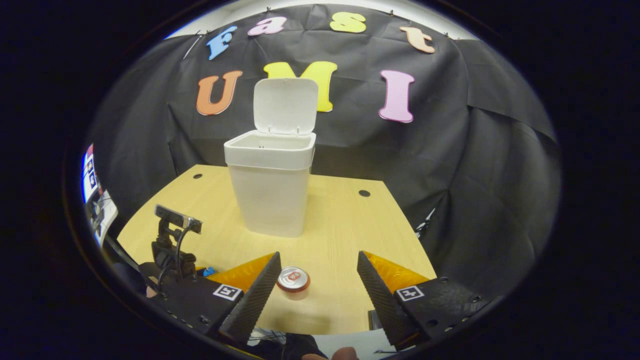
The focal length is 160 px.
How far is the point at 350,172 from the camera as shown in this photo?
79.3 cm

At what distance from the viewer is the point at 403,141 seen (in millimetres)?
669

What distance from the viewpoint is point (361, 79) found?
55.5 cm

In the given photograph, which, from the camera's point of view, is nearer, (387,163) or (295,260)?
(295,260)

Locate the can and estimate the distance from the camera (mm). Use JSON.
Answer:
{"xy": [292, 280], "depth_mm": 233}

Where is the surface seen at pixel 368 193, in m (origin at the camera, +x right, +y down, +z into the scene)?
(0.210, 0.036, 0.701)

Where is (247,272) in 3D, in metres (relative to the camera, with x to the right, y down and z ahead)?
(-0.058, 0.077, 0.100)

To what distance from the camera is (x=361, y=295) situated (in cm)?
28.2

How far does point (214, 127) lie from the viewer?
26.71 inches

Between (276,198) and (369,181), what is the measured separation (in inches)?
22.45

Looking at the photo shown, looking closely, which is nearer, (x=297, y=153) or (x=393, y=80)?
(x=297, y=153)

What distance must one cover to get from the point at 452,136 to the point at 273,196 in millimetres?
875

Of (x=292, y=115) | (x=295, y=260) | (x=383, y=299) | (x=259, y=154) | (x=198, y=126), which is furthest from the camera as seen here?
(x=198, y=126)

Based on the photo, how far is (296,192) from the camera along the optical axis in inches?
14.03

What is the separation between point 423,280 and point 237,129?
2.923ft

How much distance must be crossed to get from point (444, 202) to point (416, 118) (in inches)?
22.08

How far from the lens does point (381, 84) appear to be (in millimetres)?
548

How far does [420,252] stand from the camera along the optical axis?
1.299ft
